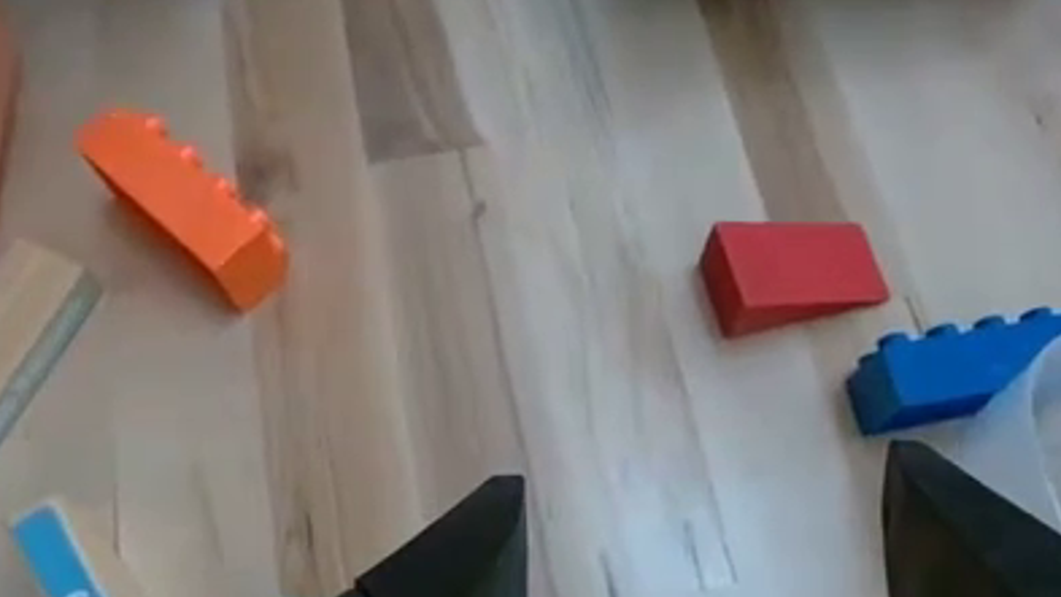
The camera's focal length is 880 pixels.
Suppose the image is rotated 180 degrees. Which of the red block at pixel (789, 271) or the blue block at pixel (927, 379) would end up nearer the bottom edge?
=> The red block
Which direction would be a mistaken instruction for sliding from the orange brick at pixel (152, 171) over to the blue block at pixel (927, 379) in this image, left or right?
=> Left
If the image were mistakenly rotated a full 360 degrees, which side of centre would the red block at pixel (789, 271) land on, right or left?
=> Right
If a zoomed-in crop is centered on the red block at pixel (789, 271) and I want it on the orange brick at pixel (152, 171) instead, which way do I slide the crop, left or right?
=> Left
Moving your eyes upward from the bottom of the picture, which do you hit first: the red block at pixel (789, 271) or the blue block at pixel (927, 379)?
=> The blue block
